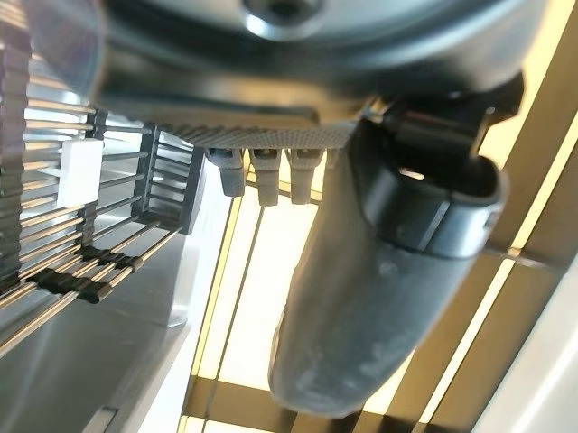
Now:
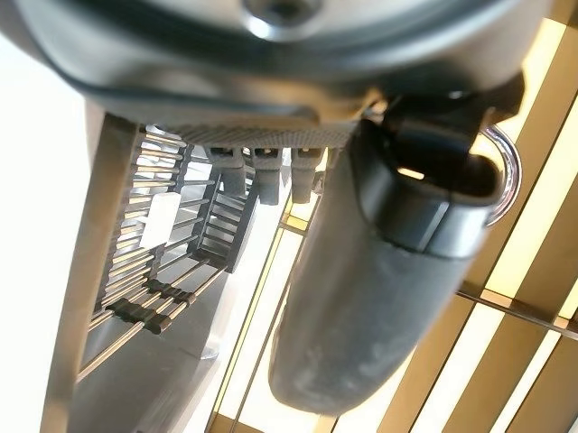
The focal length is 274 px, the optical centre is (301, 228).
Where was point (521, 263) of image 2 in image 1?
hidden
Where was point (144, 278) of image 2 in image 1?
[77, 245]
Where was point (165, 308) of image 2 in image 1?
[105, 275]
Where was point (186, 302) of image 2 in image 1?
[131, 267]
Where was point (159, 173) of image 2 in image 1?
[66, 113]
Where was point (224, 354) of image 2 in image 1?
[194, 318]
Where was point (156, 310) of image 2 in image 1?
[92, 278]
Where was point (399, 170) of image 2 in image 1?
on the gripper
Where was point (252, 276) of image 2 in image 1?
[211, 236]
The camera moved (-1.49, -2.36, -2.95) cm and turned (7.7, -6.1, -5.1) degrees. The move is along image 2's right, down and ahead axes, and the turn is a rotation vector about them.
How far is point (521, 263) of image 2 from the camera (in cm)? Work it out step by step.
Same point in image 1: hidden, so can't triangulate
Depth by eye: about 69.2 cm
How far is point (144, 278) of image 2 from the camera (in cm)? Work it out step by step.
Same point in image 1: (77, 245)
Lens distortion: small
With the camera's turn undone = (77, 245) rotated by (-7.7, 6.1, 5.1) degrees = (117, 262)
Parallax in x = 117 - 144 = -27 px
Pixels from centre = 117 - 301 = -184 px
Depth = (focal length * move right - pixels from centre * move ahead) / parallax = (274 * (-1.49) - (-184) * (-2.95)) / (-27) = (-408.26 - 542.8) / (-27) = -951.06 / (-27) = 35.2 cm
